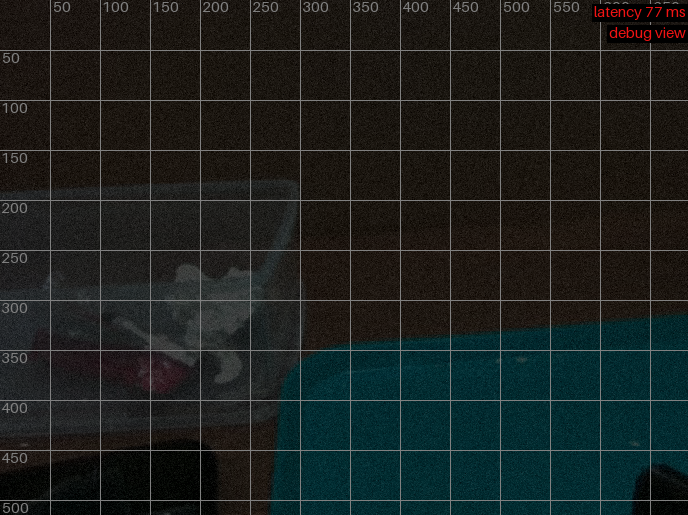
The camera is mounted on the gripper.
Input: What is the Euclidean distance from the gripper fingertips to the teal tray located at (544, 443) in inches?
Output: 10.2
